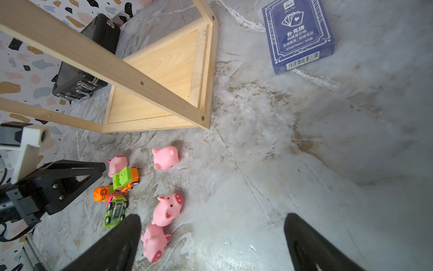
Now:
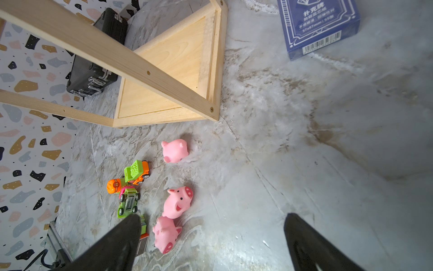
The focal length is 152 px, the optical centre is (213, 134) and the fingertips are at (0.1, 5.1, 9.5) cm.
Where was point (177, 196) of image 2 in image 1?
[167, 203]
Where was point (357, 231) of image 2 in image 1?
[335, 233]
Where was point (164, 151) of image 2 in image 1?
[155, 158]
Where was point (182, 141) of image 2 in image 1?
[173, 148]
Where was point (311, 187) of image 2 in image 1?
[295, 193]
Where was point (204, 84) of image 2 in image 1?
[195, 93]
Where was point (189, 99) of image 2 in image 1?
[180, 108]
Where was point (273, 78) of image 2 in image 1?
[261, 90]
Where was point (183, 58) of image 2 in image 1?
[175, 67]
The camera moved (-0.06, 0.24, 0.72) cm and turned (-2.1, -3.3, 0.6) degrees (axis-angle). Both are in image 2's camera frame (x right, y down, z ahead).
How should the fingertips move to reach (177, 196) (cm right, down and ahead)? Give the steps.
In image 1: (167, 203)
Lens distortion: small
With the camera's turn undone = (167, 203) rotated by (2.1, 3.3, -0.6) degrees = (178, 196)
Shift in x = 178 − 177 = 1 px, too small to triangulate
Estimated depth ≈ 20.8 cm
Right of the camera ≈ -4.9 cm
Down from the camera ≈ 8.0 cm
From the fingertips = (right, down, depth) − fingertips = (-4.9, 8.0, 20.8) − (0.1, 5.1, 9.5) = (-5.0, 2.9, 11.3) cm
Between the fingers? no
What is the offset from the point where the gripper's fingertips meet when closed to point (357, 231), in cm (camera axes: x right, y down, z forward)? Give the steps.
In image 1: (335, 233)
Lens distortion: small
With the camera's turn undone = (335, 233) rotated by (2.1, 3.3, -0.6) degrees = (348, 229)
Shift in x = 348 − 357 = -9 px, too small to triangulate
Estimated depth ≈ 12.1 cm
Right of the camera ≈ 11.5 cm
Down from the camera ≈ 7.2 cm
From the fingertips = (right, down, depth) − fingertips = (11.5, 7.2, 12.1) − (0.1, 5.1, 9.5) = (11.4, 2.1, 2.6) cm
Between the fingers? no
